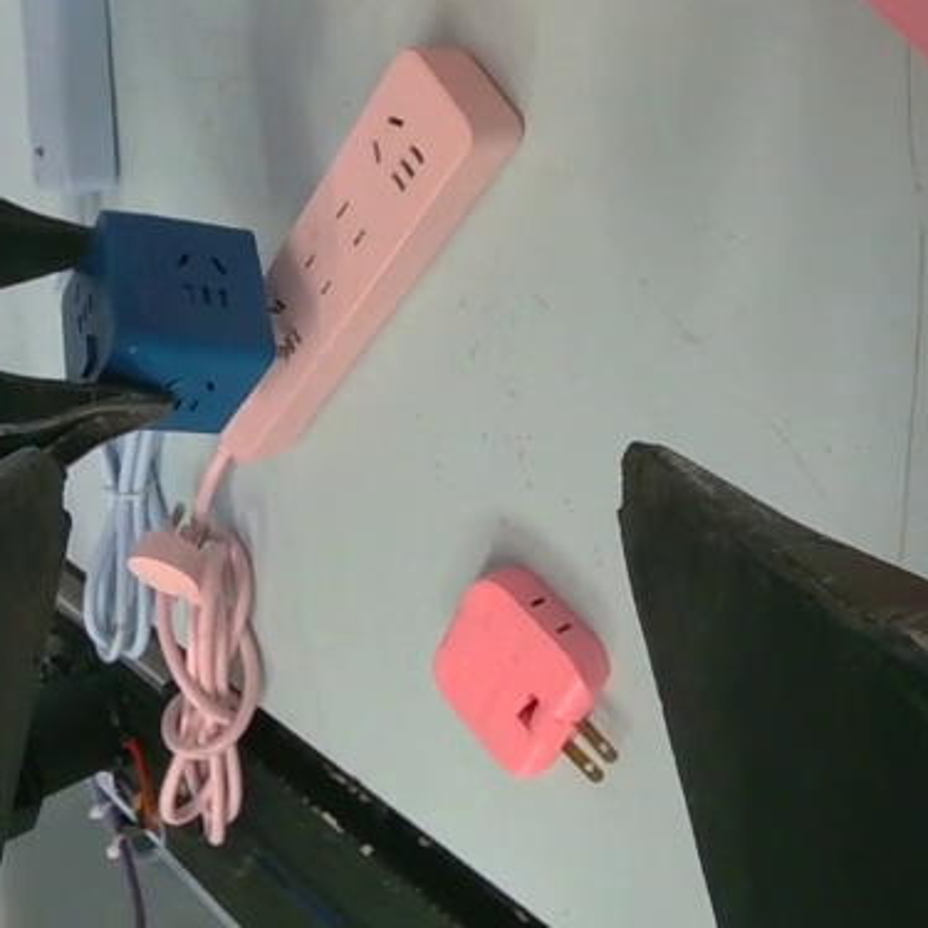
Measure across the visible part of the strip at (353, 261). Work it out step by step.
Physical size: about 4.9 cm
Edge pixels: (298, 220), (401, 297)
Size in pixels = sqrt((401 - 298)^2 + (297 - 220)^2) = 129 px
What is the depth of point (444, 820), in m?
0.444
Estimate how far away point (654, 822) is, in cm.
35.7
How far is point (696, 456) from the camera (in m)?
0.319
